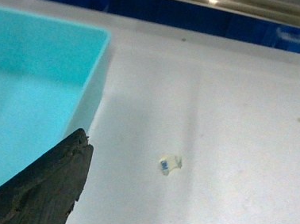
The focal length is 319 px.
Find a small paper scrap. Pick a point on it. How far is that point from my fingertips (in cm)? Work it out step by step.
Where the fingertips would meet: pixel (221, 141), depth ≈ 10.1 cm
Small paper scrap: pixel (170, 164), depth ≈ 36.6 cm
Ahead = object depth − fingertip depth = 36.6 − 10.1 = 26.5 cm
Right of the fingertips ≈ -3.6 cm
Down from the fingertips ≈ 8.6 cm
Straight-line distance = √(ahead² + right² + down²) = √(26.5² + (-3.6)² + 8.6²) = 28.1 cm
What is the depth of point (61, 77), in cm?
41.3
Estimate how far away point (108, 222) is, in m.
0.307
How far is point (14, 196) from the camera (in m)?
0.069
